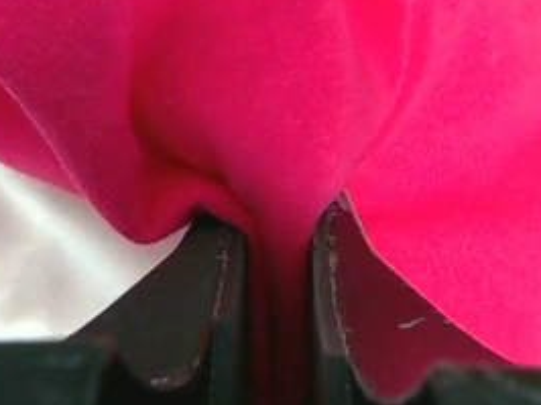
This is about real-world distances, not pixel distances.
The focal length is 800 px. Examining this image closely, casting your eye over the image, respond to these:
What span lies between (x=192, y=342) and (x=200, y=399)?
1.5 centimetres

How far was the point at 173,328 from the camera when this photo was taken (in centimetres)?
8.5

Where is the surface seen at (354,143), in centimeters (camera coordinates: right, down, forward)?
(1.3, -0.9, 12.0)

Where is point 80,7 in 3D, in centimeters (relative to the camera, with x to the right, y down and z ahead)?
(-2.6, -2.7, 10.6)

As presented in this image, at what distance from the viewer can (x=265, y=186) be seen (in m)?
0.11

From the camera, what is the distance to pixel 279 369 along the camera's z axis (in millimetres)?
115

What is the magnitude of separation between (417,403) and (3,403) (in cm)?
2.1

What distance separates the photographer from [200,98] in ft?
0.37

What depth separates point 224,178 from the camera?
11.5 centimetres

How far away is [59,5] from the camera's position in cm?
10.6

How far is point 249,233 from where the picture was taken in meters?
0.12

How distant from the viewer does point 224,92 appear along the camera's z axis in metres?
0.11

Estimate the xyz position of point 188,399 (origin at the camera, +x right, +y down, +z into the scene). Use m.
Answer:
(-0.006, 0.014, 0.059)

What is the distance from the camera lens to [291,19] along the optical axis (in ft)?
0.37
